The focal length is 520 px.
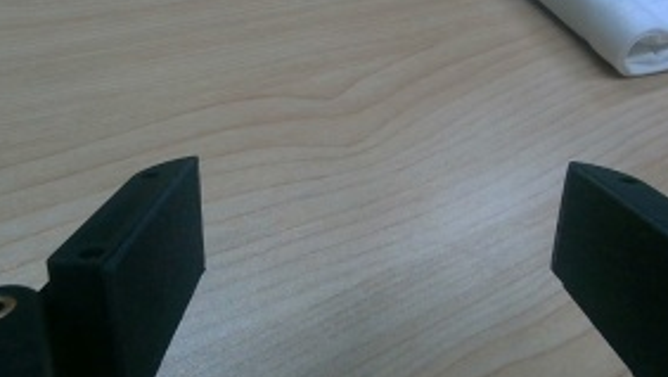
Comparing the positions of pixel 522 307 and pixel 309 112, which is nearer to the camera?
pixel 522 307

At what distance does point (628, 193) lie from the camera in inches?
3.32

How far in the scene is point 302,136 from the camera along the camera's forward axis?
180 millimetres

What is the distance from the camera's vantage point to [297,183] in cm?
16.6

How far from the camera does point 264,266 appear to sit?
0.146m

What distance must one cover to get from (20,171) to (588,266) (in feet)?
0.530

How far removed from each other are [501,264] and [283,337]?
0.217ft

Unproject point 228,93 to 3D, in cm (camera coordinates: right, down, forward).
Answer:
(-4.0, -3.6, 19.2)

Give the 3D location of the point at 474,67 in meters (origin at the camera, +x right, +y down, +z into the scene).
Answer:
(0.059, -0.050, 0.212)

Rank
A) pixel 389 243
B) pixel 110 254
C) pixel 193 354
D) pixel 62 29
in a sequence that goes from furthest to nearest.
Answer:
1. pixel 62 29
2. pixel 389 243
3. pixel 193 354
4. pixel 110 254

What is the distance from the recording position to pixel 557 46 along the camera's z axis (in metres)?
0.226

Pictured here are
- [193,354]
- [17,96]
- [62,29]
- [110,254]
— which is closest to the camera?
[110,254]

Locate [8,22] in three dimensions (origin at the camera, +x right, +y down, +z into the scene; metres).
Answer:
(-0.139, -0.071, 0.212)

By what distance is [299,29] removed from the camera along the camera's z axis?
0.221 meters

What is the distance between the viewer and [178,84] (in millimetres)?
193

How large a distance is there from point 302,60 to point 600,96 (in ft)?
0.398

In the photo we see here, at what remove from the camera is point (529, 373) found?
0.132m

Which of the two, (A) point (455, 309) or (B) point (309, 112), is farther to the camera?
(B) point (309, 112)

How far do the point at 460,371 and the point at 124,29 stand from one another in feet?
0.606

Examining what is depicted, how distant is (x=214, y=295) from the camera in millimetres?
140

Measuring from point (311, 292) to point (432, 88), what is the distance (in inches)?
3.93

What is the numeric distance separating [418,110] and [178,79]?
3.64 inches
